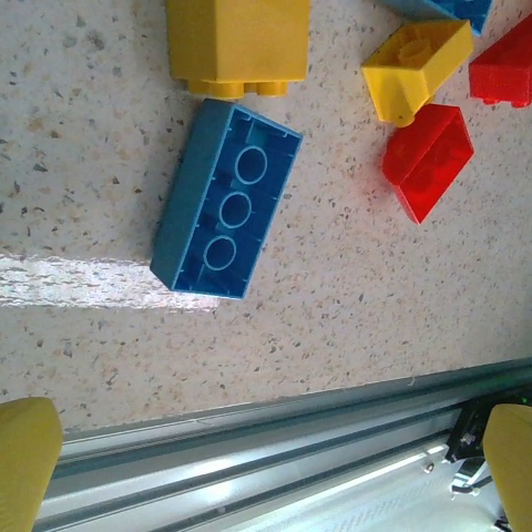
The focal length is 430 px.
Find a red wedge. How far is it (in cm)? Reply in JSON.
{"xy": [429, 160], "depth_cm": 20.2}
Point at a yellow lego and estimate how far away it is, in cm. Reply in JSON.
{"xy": [237, 39], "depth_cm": 11.6}
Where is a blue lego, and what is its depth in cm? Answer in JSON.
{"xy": [227, 200], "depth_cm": 15.2}
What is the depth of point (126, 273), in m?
0.158
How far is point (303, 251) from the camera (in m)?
0.206
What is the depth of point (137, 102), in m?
0.138
